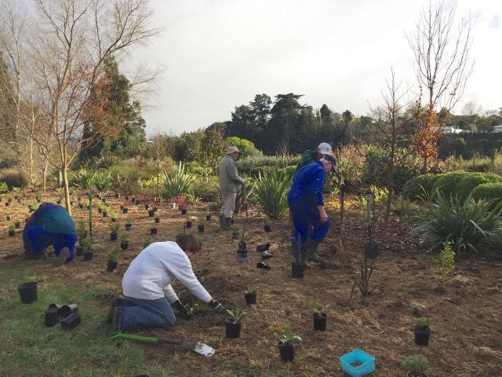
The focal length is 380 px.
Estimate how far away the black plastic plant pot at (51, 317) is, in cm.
348.0
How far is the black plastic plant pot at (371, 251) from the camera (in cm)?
513.3
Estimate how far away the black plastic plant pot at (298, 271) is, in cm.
467.6
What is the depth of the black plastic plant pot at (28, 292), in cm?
401.0
